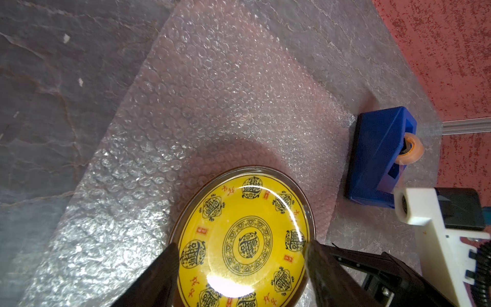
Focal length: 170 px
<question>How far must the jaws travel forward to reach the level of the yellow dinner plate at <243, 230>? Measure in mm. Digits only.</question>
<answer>61</answer>
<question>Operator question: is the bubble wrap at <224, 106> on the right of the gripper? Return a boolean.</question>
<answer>False</answer>
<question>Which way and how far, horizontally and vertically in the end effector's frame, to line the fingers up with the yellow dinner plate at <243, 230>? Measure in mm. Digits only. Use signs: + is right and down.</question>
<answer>-1, 59</answer>
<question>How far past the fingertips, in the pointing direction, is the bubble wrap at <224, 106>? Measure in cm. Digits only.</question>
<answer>12.6</answer>
